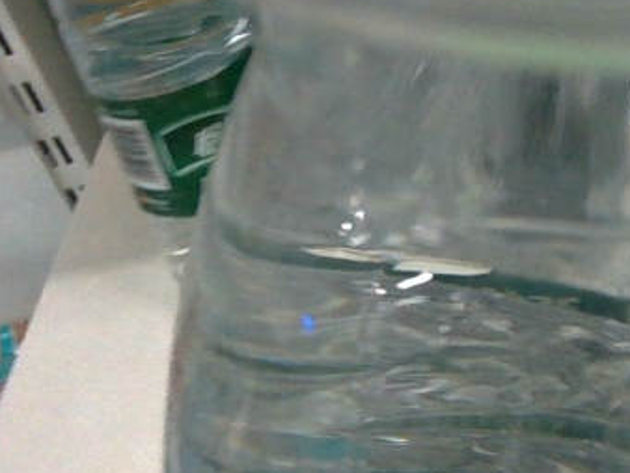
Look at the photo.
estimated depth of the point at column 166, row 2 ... 256 millimetres
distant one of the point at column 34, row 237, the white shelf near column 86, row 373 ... the point at column 34, row 237
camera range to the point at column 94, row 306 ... 376 millimetres
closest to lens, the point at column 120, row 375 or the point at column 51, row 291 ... the point at column 120, row 375
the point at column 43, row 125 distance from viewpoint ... 598 millimetres
